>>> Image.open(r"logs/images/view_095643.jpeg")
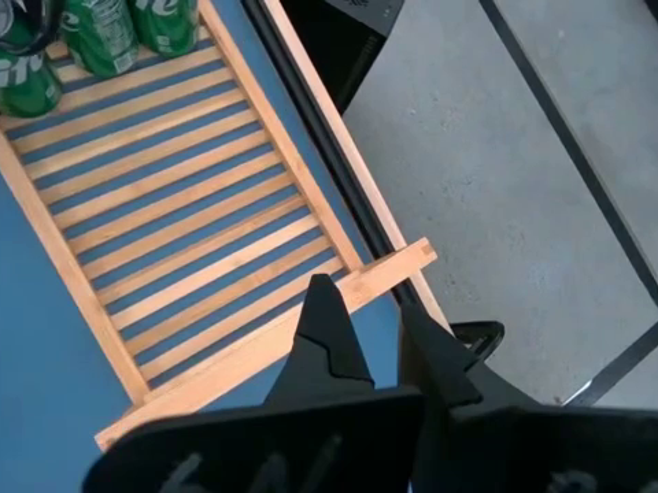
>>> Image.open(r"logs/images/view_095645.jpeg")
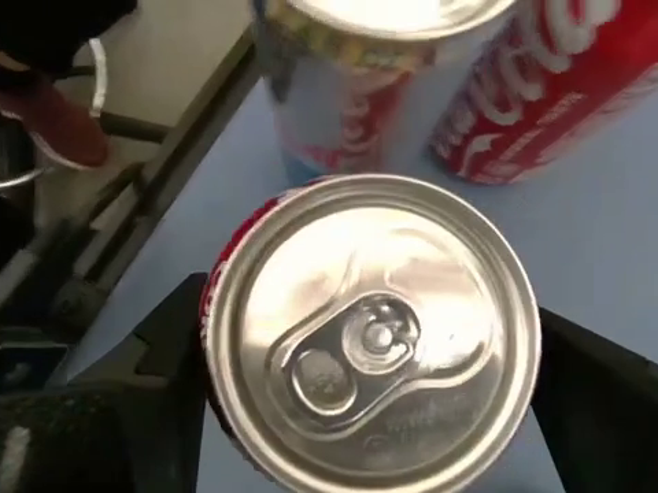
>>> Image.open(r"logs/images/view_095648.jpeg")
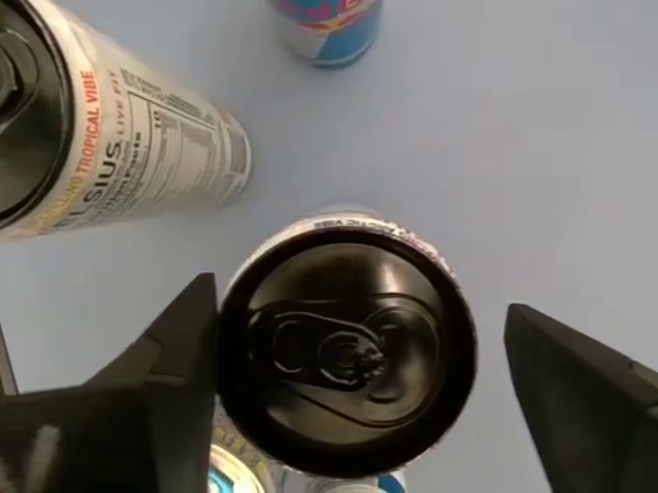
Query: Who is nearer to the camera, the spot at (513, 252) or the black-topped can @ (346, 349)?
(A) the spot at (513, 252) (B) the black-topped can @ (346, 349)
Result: B
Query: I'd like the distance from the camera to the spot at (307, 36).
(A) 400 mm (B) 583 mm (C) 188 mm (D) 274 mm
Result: C
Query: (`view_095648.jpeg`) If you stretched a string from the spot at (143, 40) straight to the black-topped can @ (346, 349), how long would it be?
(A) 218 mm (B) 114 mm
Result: A
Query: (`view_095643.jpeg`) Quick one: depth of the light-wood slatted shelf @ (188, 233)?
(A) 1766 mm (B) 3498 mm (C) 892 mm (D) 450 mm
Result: D
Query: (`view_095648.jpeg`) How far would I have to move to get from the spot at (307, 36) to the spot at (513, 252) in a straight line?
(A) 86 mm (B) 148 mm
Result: B
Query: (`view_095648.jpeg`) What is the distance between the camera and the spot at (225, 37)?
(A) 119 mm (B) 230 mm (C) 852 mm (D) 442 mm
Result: B
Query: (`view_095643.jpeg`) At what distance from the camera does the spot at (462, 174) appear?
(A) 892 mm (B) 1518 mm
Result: B
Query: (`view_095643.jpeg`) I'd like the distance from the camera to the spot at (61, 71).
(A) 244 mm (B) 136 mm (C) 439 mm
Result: C
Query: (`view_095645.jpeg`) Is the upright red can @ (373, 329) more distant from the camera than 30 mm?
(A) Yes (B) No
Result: A
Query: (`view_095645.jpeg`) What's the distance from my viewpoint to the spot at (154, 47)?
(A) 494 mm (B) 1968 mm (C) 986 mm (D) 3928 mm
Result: C
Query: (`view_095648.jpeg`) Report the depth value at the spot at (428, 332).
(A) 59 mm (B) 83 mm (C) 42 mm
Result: B
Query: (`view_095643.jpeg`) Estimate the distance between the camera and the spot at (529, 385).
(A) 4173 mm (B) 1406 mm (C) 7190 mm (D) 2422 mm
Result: B
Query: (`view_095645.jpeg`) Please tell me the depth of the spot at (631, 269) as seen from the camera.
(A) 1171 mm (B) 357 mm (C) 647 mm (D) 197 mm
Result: D
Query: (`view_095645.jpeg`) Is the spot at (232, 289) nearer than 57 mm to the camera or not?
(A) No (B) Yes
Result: A
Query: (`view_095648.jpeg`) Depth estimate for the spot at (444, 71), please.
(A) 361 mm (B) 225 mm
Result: B
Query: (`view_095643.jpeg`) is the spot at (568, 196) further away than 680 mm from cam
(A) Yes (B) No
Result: A
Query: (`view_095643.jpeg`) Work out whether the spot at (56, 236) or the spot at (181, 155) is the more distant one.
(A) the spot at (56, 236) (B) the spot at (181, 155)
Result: B
